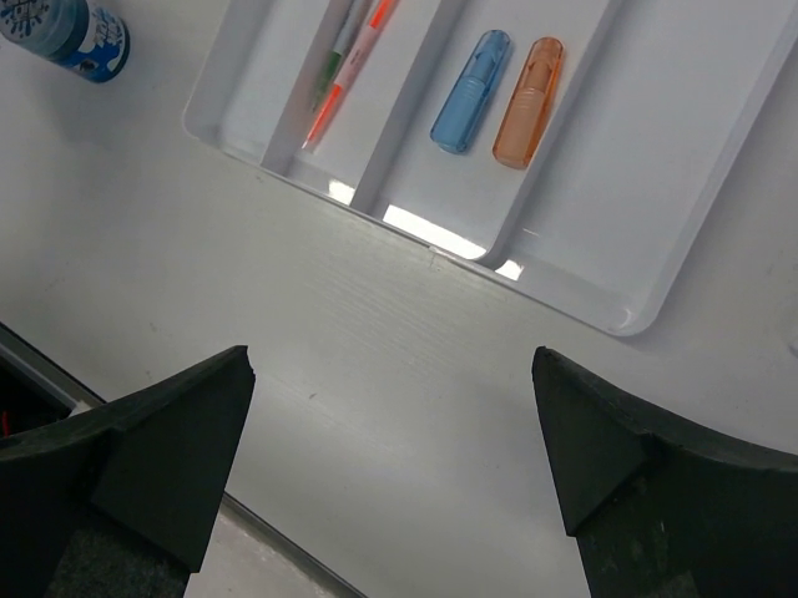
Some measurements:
- Along the approach vector, what's the offset from the TCP to the white tray located at x=648, y=162? Give it in cm. Digits only.
= 18.0
- Relative to the gripper, how far over to the left or right is the white tray located at x=648, y=162? Give it in cm. Digits only. Positive means left.
= -15.4
